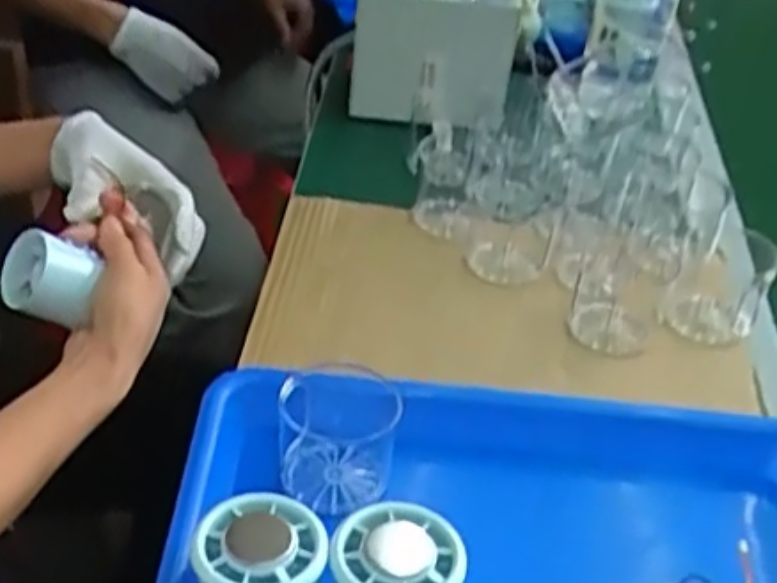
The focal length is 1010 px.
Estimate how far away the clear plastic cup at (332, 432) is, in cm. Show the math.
Edge pixels: (340, 364), (340, 518)
Physical size ≈ 8.0 cm
Size in pixels = 518 − 364 = 154 px
Distance from the camera = focal length × physical size ÷ size in pixels = 1010 × 8.0 ÷ 154 = 52.5 cm
